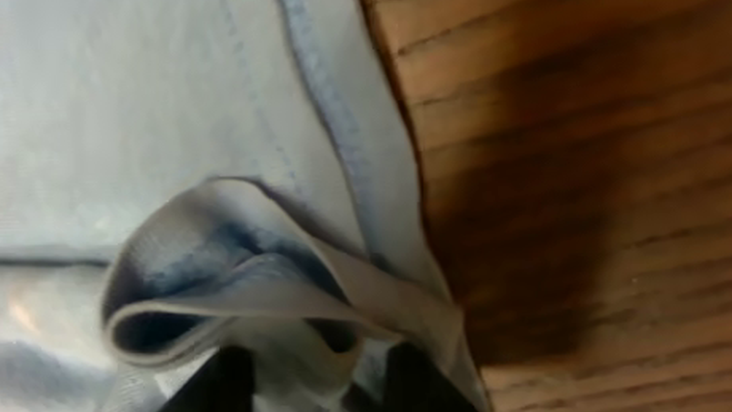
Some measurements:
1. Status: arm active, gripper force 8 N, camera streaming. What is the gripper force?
The gripper force is 8 N.
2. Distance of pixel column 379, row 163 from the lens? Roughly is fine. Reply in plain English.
Pixel column 379, row 163 has a depth from the camera of 3in.
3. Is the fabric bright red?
No, it's pale bluish grey.
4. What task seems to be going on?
Handling or folding cloth.
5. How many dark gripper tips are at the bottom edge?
Two.
